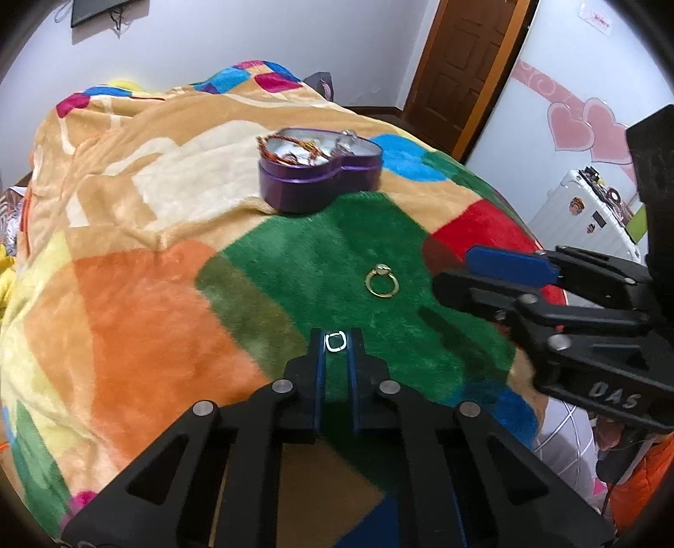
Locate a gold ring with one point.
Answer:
(382, 283)

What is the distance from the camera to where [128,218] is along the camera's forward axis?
156 millimetres

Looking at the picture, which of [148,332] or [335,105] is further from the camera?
[335,105]

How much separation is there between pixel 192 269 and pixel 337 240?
0.09m

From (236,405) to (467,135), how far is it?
1.28 m

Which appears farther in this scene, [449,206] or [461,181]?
[461,181]

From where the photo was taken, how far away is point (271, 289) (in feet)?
0.46

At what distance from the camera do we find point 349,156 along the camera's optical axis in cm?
17.2

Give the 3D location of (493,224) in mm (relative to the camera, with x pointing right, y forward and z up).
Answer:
(139, 200, 43)

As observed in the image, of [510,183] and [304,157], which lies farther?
[510,183]

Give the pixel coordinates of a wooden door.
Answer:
(463, 63)

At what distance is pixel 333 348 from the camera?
11.7 centimetres

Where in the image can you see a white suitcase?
[585, 210]

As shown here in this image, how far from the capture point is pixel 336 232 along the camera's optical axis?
17.2 cm

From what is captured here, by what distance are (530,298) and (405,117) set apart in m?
2.30

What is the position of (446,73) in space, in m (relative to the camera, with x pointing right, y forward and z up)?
(0.799, 1.359, 1.454)

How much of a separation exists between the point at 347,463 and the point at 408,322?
80mm

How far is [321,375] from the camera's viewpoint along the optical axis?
0.291 ft

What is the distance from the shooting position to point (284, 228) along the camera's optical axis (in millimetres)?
170

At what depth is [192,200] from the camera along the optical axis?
0.584ft

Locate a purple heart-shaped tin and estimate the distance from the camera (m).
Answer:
[319,177], 0.163 m

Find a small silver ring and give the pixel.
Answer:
(335, 342)
